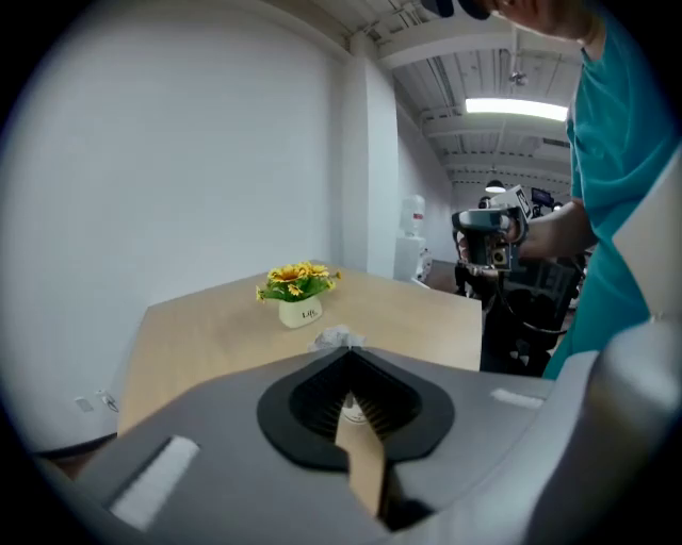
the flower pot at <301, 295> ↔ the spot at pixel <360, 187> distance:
990 mm
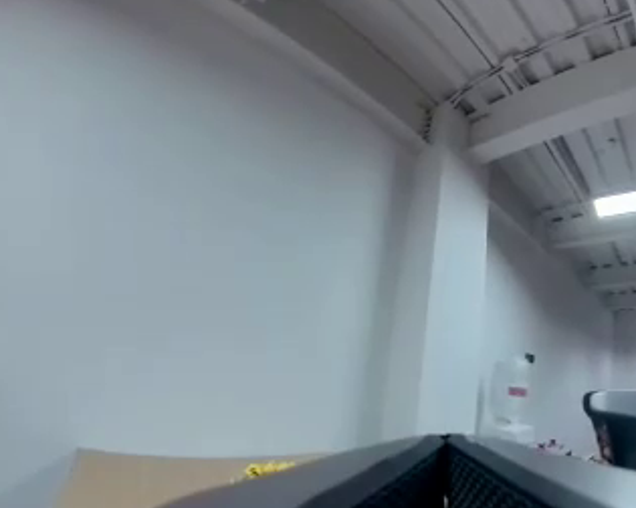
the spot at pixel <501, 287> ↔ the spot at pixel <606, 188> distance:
1444 mm
